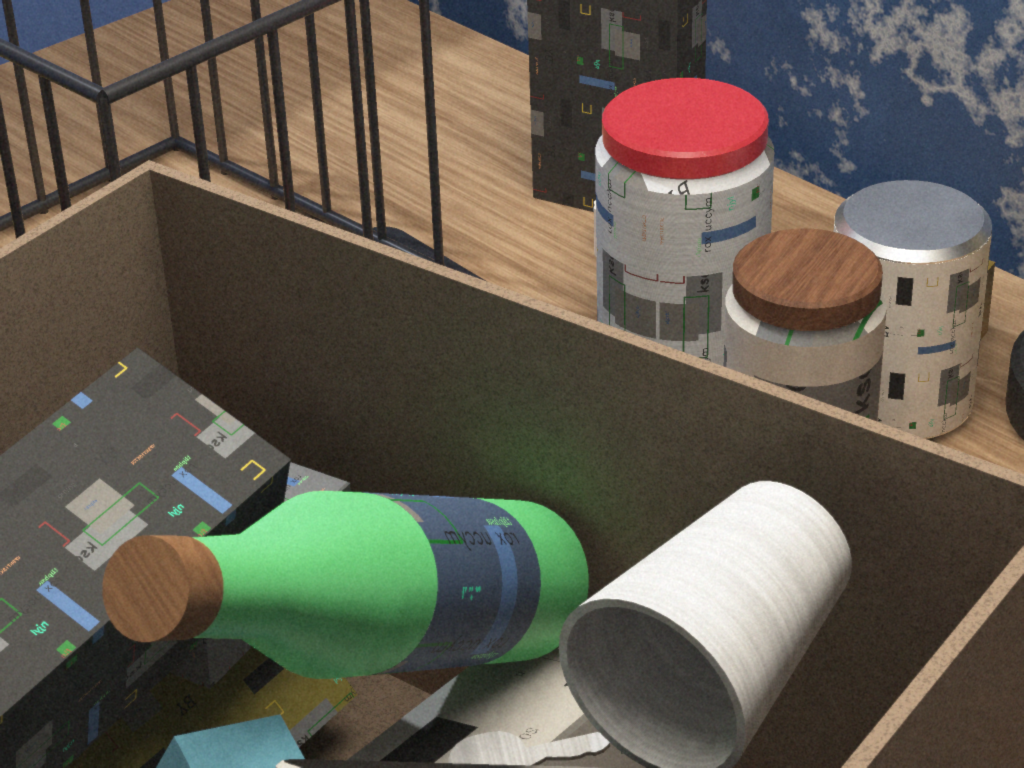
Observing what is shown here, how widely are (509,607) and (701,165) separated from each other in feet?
1.160

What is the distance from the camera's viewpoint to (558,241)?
1.245 m

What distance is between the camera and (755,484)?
0.715 m

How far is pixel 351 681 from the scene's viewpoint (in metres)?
0.944

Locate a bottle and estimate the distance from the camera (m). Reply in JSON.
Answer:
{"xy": [361, 583], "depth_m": 0.677}

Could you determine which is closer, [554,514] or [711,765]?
[711,765]

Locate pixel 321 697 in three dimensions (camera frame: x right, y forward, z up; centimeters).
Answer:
(-7.7, 88.7, -12.7)

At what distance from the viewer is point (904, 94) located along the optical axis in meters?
1.250

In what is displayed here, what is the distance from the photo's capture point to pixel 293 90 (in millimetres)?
1409

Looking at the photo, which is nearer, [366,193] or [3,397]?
[3,397]

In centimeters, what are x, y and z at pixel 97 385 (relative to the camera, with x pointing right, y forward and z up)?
(-14.6, 77.2, -0.1)

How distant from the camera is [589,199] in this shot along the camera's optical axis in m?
1.266

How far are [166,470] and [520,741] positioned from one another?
0.153 metres

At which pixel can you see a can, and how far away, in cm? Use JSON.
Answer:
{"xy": [925, 297], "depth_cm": 102.5}

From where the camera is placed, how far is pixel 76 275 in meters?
0.859

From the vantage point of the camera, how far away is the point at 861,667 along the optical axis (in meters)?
0.771

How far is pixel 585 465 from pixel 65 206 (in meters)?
0.366

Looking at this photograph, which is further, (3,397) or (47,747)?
(3,397)

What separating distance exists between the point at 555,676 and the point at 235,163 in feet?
1.934
